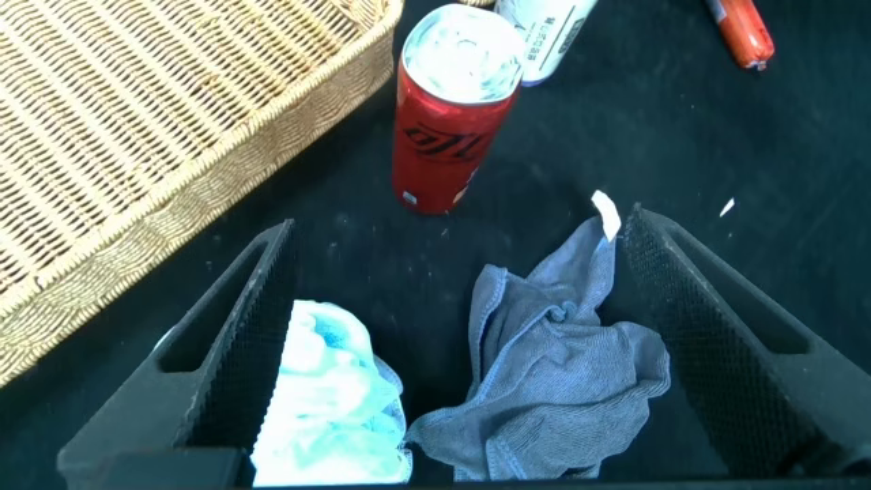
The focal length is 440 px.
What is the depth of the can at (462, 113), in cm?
20.3
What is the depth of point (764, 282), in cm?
34.5
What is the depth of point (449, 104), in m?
0.188
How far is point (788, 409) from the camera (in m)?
0.067
